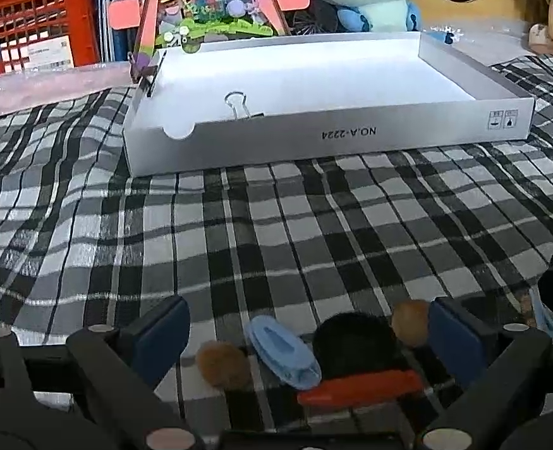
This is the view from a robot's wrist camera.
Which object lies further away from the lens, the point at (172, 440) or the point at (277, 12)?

point at (277, 12)

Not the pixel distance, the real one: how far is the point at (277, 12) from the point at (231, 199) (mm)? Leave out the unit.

284

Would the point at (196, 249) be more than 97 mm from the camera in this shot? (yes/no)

yes

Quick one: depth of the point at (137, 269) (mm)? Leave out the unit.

230

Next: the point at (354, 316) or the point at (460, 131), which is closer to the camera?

point at (354, 316)

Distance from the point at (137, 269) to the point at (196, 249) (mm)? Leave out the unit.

32

